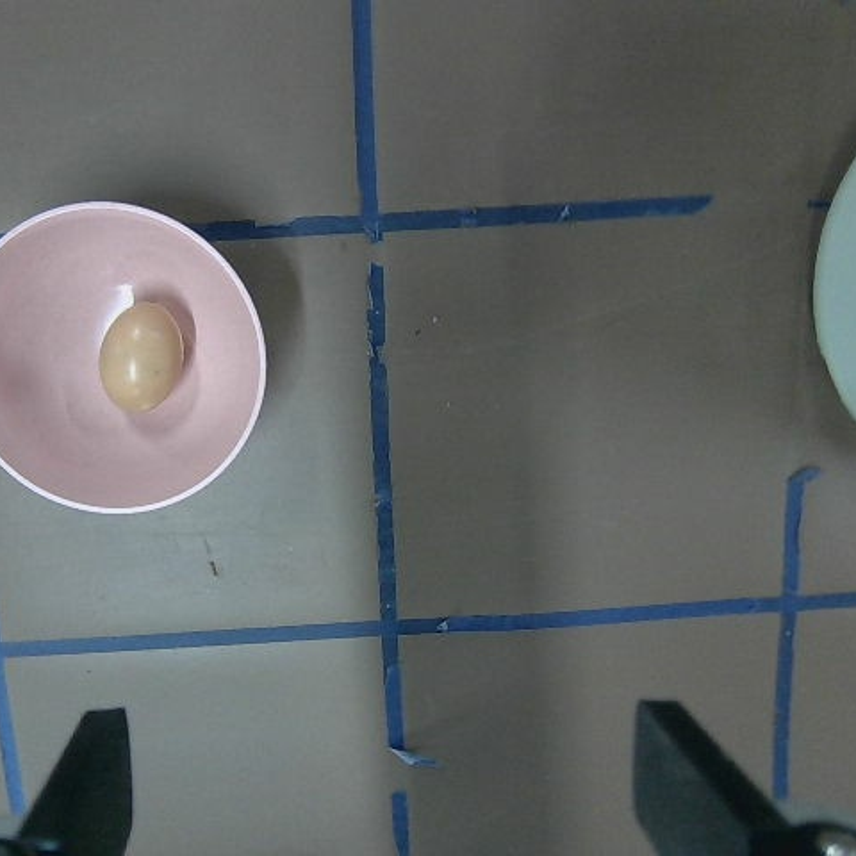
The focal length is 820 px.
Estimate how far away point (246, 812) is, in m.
0.516
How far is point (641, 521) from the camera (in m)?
0.475
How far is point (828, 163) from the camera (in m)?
0.434
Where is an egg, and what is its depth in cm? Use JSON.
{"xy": [141, 348], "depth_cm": 41.9}
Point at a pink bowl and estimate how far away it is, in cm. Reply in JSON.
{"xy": [40, 304], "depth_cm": 42.7}
